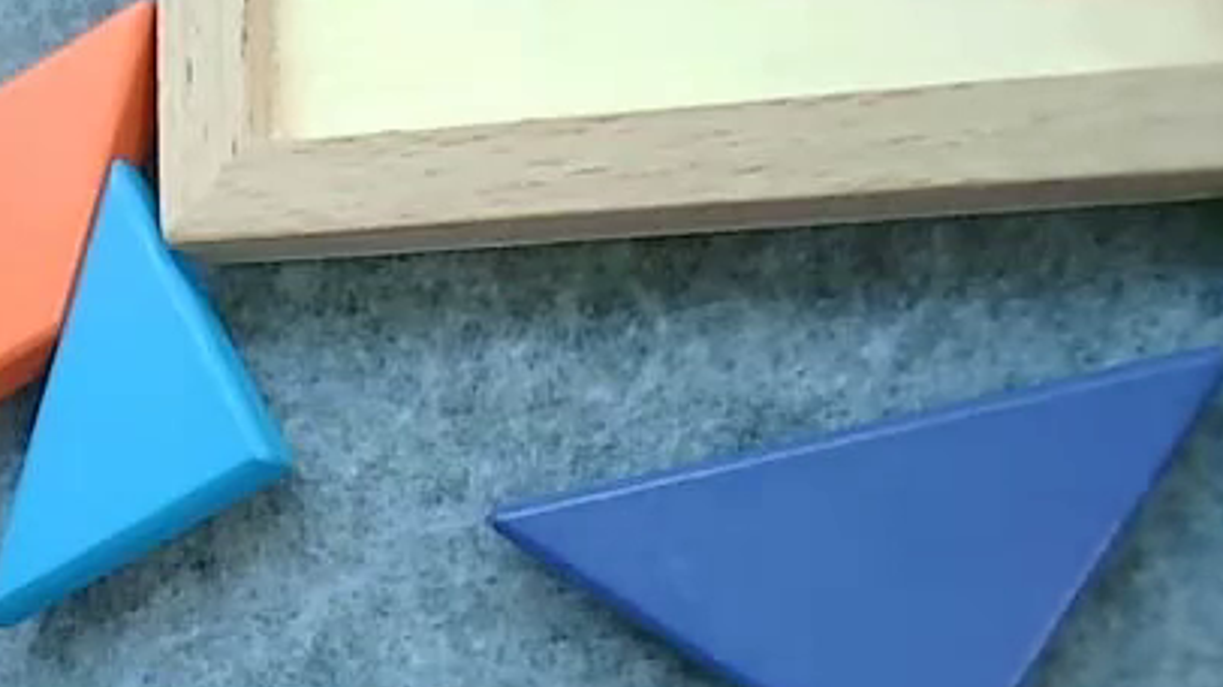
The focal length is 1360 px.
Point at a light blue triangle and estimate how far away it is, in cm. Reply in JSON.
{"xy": [155, 435], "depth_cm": 13.2}
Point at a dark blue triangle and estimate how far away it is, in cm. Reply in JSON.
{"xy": [878, 577], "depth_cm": 11.9}
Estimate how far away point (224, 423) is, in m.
0.131
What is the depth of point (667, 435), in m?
0.132
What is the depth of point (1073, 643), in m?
0.125
